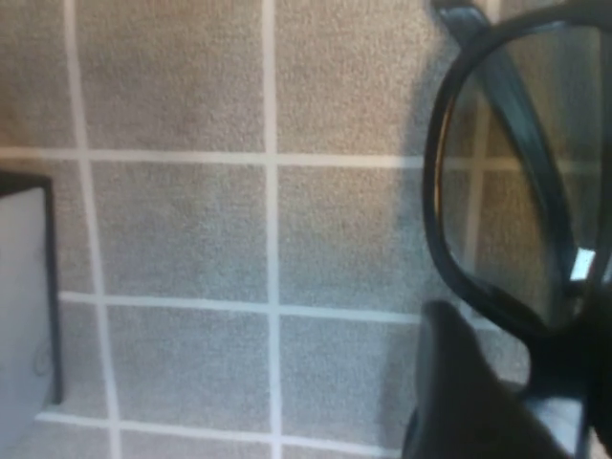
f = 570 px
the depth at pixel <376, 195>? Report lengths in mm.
around 141 millimeters
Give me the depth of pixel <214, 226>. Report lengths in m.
around 0.152 meters
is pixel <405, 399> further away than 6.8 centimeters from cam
yes
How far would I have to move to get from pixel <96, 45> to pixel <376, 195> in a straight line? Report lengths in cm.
around 7.9 centimeters
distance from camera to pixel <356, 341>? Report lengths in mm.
around 153 millimeters
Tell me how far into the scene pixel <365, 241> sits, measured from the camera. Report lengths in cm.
around 14.5 centimeters
